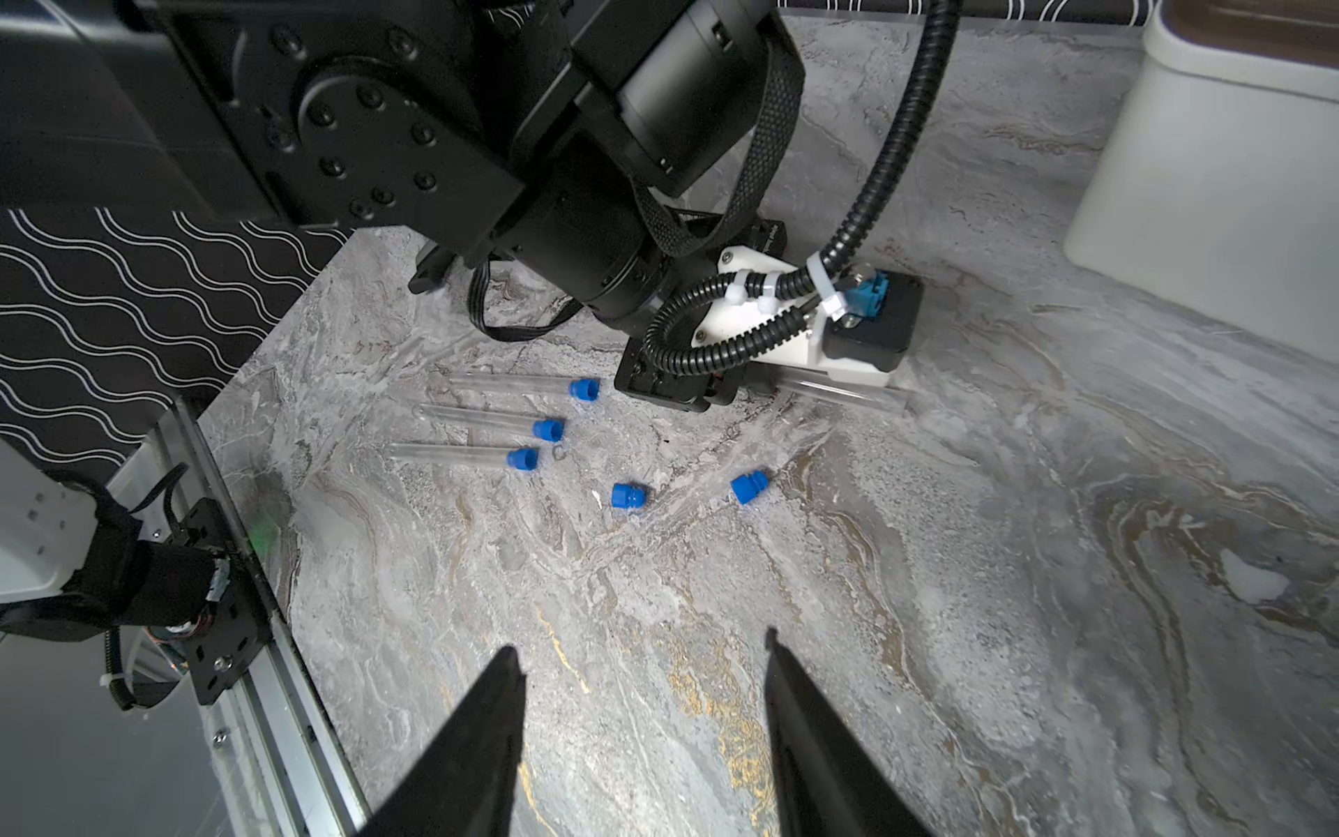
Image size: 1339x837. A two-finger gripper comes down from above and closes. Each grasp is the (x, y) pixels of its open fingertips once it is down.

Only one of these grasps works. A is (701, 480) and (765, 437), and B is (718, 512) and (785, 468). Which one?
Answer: B

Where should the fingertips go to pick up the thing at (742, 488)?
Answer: [[740, 464], [765, 518]]

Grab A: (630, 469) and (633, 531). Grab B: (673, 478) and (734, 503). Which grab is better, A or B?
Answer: A

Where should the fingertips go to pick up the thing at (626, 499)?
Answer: [[623, 527], [641, 474]]

